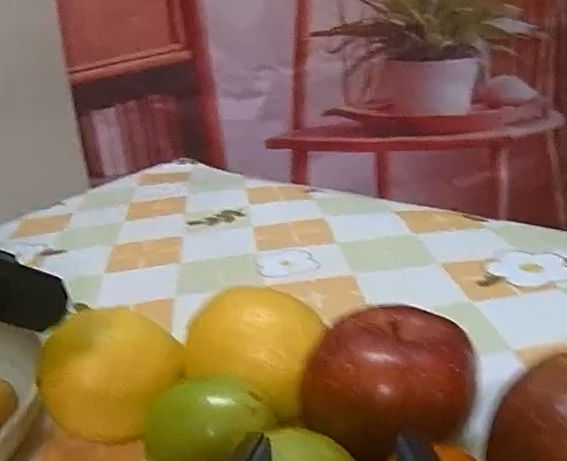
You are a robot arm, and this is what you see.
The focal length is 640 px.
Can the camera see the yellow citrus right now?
yes
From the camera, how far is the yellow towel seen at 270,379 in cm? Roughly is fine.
I can't see the yellow towel here.
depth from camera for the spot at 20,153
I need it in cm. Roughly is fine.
The camera is 122 cm from the spot at 20,153.
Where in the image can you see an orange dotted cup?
I can't spot any orange dotted cup.
